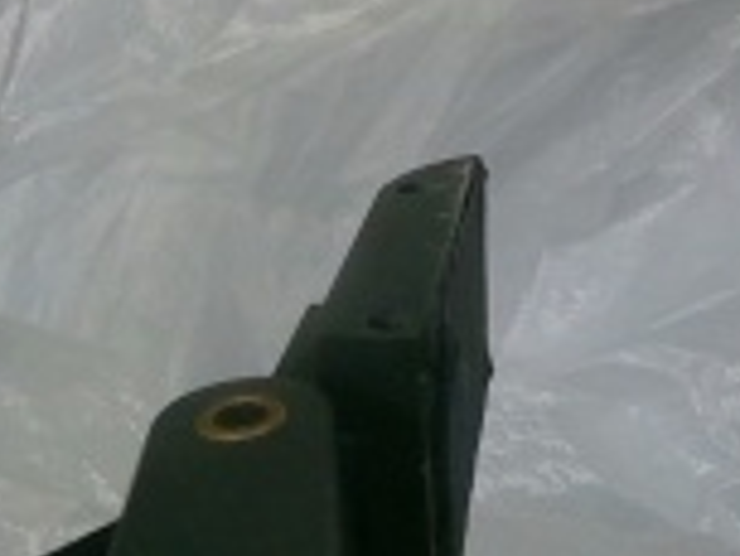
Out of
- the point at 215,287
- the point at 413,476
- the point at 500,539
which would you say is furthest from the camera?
the point at 215,287

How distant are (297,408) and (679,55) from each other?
151 mm

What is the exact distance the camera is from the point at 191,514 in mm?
67

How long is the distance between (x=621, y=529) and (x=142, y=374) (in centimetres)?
8.9

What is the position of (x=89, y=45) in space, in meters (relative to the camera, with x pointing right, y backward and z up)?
(-0.034, -0.139, 0.029)

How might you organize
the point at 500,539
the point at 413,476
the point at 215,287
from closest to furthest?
the point at 413,476 < the point at 500,539 < the point at 215,287

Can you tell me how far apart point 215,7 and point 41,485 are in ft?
0.29

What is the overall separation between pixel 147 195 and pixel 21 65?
68 mm

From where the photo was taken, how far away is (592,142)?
0.645 ft

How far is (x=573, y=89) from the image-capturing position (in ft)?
0.67

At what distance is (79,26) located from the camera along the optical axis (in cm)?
13.9

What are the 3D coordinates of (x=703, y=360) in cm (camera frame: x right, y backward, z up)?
(5.4, -16.6, -1.4)

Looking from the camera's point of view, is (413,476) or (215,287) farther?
(215,287)

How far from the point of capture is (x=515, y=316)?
0.18 m

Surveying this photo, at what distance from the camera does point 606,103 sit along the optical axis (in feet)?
0.66

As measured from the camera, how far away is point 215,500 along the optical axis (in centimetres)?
6.8

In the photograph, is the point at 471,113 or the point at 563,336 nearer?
the point at 563,336

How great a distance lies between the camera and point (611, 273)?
18.1 centimetres

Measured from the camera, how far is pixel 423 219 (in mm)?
95

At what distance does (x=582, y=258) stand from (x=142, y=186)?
0.267 feet

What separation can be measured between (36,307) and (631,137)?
0.11 meters

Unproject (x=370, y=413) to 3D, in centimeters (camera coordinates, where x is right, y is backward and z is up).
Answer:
(0.0, -7.8, -1.0)

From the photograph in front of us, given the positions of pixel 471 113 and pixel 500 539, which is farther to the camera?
pixel 471 113
